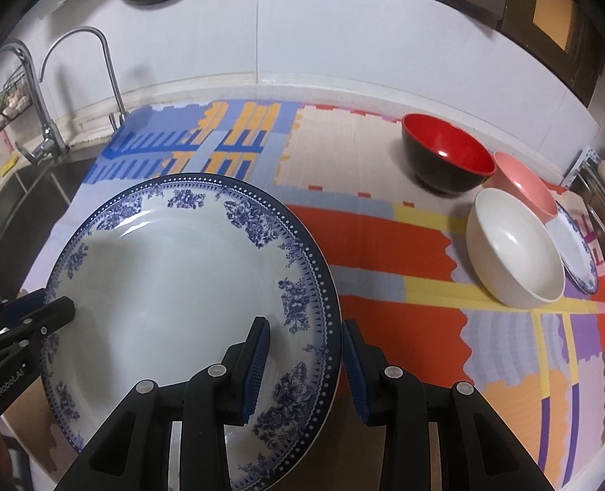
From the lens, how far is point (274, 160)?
0.897 ft

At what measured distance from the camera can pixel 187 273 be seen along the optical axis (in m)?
0.15

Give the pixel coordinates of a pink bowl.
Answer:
(522, 187)

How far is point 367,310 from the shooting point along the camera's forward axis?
0.17 metres

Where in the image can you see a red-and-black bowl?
[448,158]

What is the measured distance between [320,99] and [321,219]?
0.828 feet

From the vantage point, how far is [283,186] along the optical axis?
0.806 ft

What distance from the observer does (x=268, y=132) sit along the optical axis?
1.022 feet

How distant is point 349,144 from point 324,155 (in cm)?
4.6

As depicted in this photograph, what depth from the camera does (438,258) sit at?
0.671 ft

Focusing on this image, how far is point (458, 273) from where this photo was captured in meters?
0.20

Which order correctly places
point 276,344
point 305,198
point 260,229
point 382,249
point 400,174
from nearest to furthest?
point 276,344, point 260,229, point 382,249, point 305,198, point 400,174

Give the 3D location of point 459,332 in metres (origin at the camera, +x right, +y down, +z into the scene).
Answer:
(0.127, 0.069, 0.162)

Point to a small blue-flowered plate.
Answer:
[579, 251]

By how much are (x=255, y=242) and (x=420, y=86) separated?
1.264 feet

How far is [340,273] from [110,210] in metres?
0.19

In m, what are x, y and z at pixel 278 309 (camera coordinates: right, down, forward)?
(-0.013, 0.034, 0.128)

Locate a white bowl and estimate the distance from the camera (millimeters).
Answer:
(514, 251), 199 millimeters

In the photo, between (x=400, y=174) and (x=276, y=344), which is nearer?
(x=276, y=344)

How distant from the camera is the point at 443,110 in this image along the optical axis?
335 millimetres

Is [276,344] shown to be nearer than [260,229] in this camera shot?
Yes
